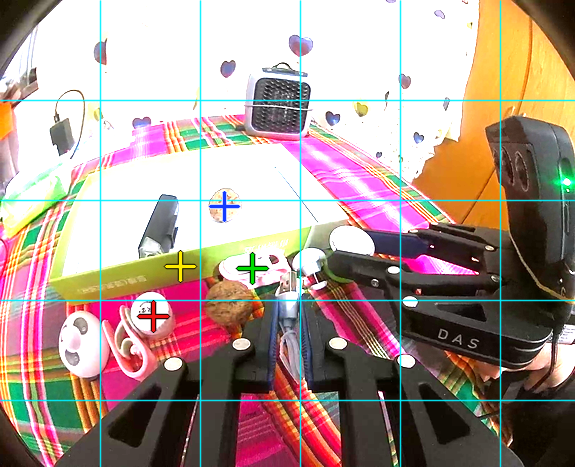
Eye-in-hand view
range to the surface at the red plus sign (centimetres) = 10.8
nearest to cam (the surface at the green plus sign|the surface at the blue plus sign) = surface at the green plus sign
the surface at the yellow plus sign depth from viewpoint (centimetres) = 13.3
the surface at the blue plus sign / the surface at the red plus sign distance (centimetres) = 10.8
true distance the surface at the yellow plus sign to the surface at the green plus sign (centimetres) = 4.8
